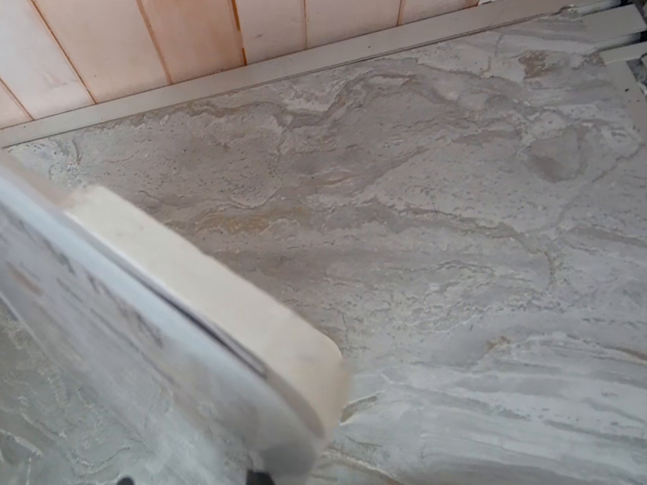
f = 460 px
Camera-to-surface at <328, 326> range? Answer in a sentence.
=> The camera is 279 millimetres from the surface at <328, 326>.
Can you tell how far the surface at <417, 450> is from the camera? Tell me briefly.
=> Depth: 257 millimetres.
Need the closer of the surface at <367, 169> and the surface at <83, 446> to the camera. Tell me briefly.
=> Should be the surface at <83, 446>.
